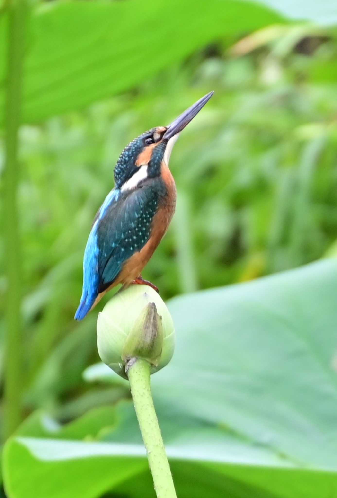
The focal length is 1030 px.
To grasp the bird near (134, 212), what opening width is needed? In cm, please.
Around 4.1 cm.

Give the true size of the bird near (134, 212) along its longest axis. In cm, please.
Around 15.3 cm.

